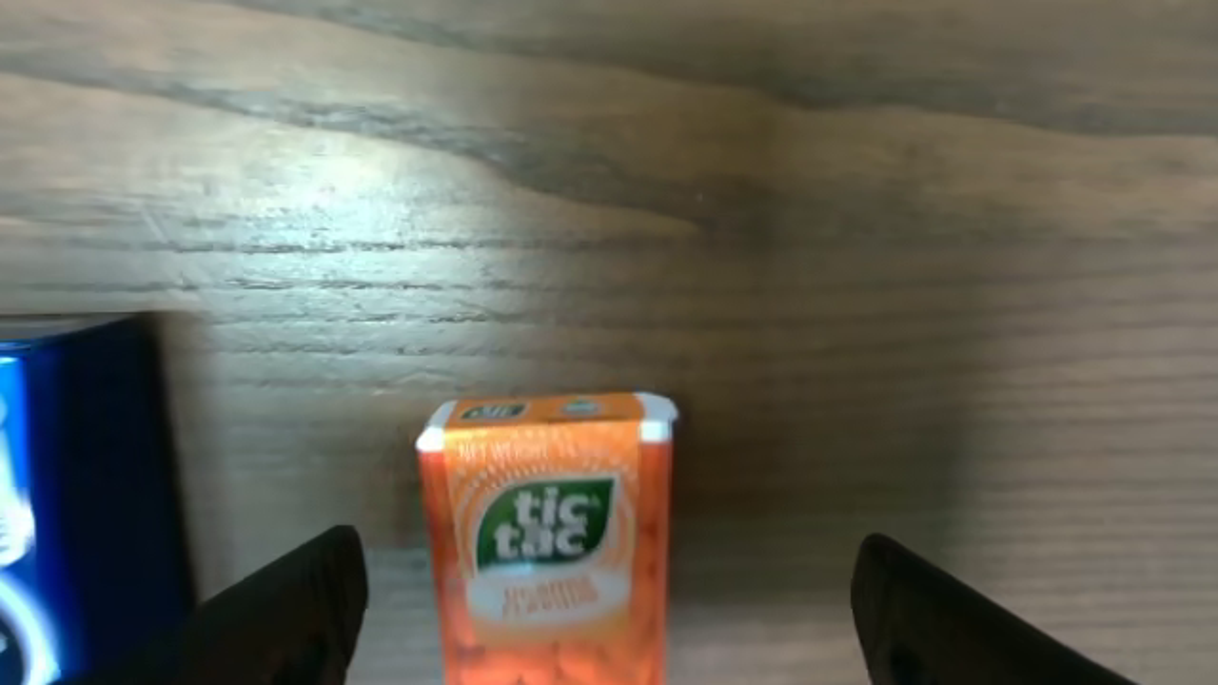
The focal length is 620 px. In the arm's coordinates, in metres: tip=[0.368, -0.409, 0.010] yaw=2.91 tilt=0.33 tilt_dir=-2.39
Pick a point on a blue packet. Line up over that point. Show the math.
Blue packet: at (77, 503)
Going straight down, the gripper lands at: (597, 572)
Gap right in the image ≈ -0.077 m
Gap up in the image ≈ 0.013 m
Image right, in the arm's axes = (cos(yaw), sin(yaw)) = (cos(2.91), sin(2.91)) = (-0.973, 0.230)
Image up, in the arm's axes = (-sin(yaw), cos(yaw)) = (-0.230, -0.973)
Move = gap right × image right + gap up × image up = -0.077 × (-0.973, 0.230) + 0.013 × (-0.230, -0.973) = (0.072, -0.030) m
Goal = tip + move = (0.368, -0.409) + (0.072, -0.030) = (0.440, -0.439) m
Length of the move = √(0.072² + (-0.030)²) = 0.078 m
Lined up before the move (within 0.02 m)? 0.078 ≥ 0.02, so no
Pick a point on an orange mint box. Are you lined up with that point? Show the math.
Orange mint box: at (549, 554)
Going straight down, the gripper lands at: (597, 572)
Gap right in the image ≈ -0.007 m
Gap up in the image ≈ 0.005 m
Image right, in the arm's axes = (cos(yaw), sin(yaw)) = (cos(2.91), sin(2.91)) = (-0.973, 0.230)
Image up, in the arm's axes = (-sin(yaw), cos(yaw)) = (-0.230, -0.973)
Move = gap right × image right + gap up × image up = -0.007 × (-0.973, 0.230) + 0.005 × (-0.230, -0.973) = (0.006, -0.006) m
Goal = tip + move = (0.368, -0.409) + (0.006, -0.006) = (0.374, -0.415) m
Length of the move = √(0.006² + (-0.006)²) = 0.008 m
Lined up (within 0.02 m)? 0.008 < 0.02, so yes
